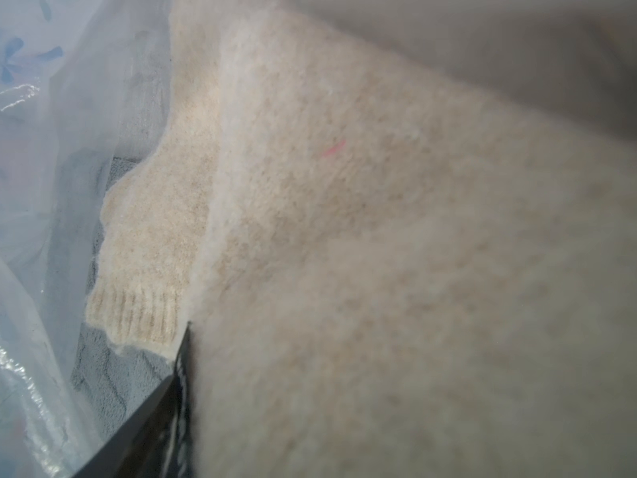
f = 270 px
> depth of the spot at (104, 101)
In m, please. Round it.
0.38 m
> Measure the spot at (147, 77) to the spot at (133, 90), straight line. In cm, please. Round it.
4 cm
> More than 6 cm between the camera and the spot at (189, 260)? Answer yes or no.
yes
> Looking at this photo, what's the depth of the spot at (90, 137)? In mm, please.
408 mm
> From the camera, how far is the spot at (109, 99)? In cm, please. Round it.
37 cm
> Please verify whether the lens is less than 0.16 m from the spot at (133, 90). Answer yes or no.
no
